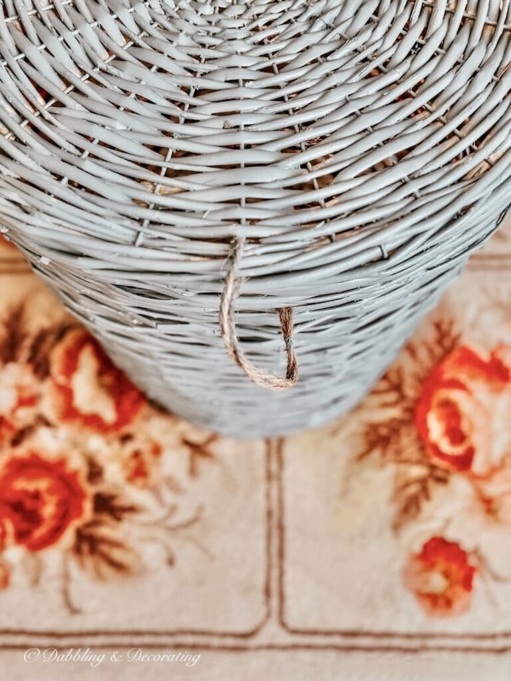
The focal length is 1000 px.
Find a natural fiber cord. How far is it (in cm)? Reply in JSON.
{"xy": [233, 338], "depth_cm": 56.9}
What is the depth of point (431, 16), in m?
0.61
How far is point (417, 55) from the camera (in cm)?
59.9
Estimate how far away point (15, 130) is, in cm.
58.0
